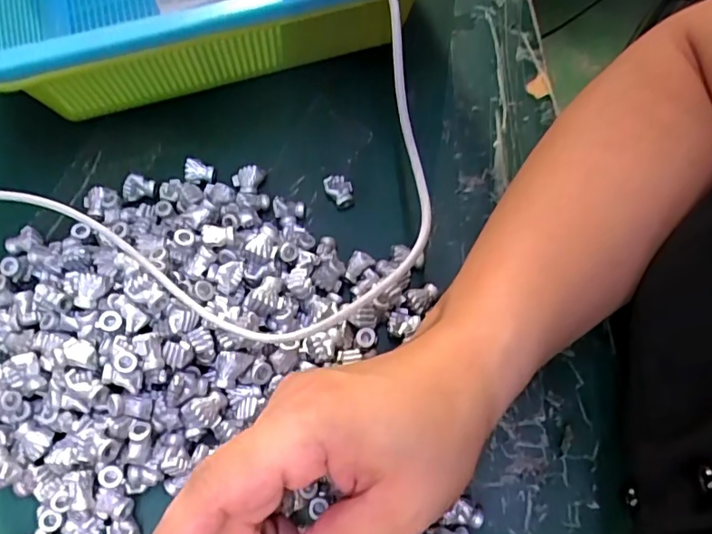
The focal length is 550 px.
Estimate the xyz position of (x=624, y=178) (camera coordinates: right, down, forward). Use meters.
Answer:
(0.118, -0.039, 0.243)

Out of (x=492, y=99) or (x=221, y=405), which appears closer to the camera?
(x=221, y=405)

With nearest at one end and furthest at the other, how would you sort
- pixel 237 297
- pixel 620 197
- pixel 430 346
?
1. pixel 430 346
2. pixel 620 197
3. pixel 237 297

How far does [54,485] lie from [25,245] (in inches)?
5.03

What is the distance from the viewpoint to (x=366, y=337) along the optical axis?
267mm

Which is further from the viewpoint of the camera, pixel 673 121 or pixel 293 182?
pixel 293 182

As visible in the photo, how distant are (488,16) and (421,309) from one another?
219mm

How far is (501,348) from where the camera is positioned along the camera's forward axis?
0.677 feet

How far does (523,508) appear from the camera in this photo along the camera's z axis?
0.835 ft

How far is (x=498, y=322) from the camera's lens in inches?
8.25

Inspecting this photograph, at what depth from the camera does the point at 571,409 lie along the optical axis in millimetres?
270

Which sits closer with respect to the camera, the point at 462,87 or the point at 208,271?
the point at 208,271

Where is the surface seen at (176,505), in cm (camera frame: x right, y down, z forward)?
(-5.5, 7.4, 16.8)

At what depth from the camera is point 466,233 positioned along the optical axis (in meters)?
0.307

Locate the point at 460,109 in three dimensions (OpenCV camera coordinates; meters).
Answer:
(0.064, -0.097, 0.339)

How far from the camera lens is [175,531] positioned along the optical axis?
0.164 metres

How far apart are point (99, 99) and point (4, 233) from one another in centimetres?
9.1

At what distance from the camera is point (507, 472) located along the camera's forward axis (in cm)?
26.0

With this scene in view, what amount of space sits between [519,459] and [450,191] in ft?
0.484

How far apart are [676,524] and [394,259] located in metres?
0.162

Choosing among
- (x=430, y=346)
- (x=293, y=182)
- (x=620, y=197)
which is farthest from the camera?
(x=293, y=182)

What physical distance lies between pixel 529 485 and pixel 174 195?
0.236m

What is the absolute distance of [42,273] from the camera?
0.919 feet
